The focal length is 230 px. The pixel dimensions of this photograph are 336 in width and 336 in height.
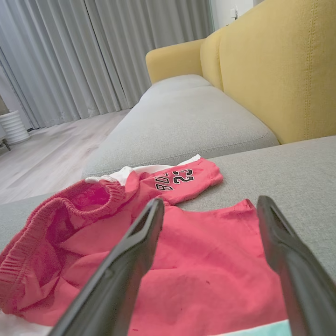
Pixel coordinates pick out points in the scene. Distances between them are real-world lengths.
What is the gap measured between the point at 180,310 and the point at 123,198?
127 mm

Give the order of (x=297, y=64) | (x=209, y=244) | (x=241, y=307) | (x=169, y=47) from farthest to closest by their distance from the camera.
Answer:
(x=169, y=47) > (x=297, y=64) > (x=209, y=244) > (x=241, y=307)

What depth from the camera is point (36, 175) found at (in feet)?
6.015

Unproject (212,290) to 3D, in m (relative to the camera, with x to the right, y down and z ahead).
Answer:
(0.031, 0.088, 0.157)

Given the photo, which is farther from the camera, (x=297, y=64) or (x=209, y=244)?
(x=297, y=64)

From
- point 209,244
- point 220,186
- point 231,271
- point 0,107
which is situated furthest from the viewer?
point 0,107

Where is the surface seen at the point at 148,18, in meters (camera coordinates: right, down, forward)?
(-0.238, -1.953, 3.226)

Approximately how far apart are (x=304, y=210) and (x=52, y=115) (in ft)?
13.368

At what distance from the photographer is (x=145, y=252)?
0.288 feet

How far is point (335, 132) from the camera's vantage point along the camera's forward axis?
0.490 meters

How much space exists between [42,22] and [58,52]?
14.90 inches

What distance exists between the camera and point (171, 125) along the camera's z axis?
2.377ft

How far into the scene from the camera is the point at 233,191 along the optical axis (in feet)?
0.959

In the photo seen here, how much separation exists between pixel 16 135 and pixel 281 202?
11.377 ft

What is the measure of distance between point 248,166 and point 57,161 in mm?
1942

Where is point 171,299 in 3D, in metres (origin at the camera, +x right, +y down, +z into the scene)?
(0.002, 0.097, 0.164)

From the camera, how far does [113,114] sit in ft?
11.485

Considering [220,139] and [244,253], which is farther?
[220,139]

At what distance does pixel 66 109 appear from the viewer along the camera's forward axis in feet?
12.259

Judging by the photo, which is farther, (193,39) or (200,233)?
(193,39)

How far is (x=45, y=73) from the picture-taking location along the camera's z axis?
11.642 ft

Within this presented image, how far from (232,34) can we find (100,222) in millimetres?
1088

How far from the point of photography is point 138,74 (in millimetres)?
3503
